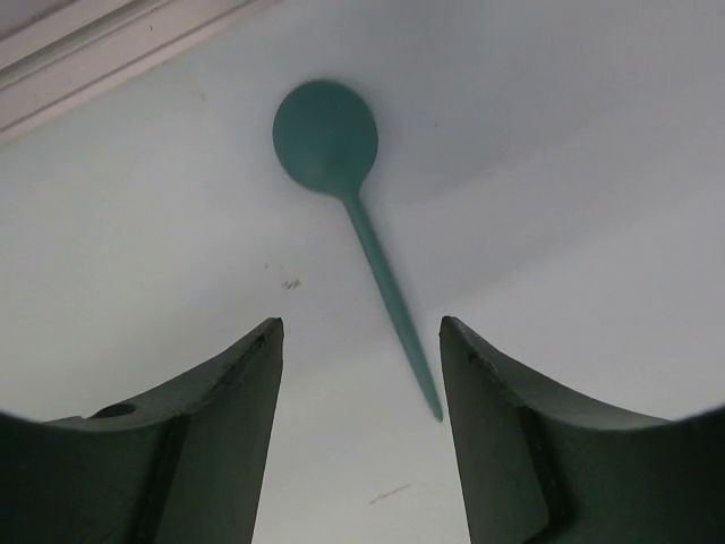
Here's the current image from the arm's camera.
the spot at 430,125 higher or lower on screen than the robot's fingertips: higher
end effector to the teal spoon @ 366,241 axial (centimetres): 5.5
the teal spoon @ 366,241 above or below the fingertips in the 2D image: above
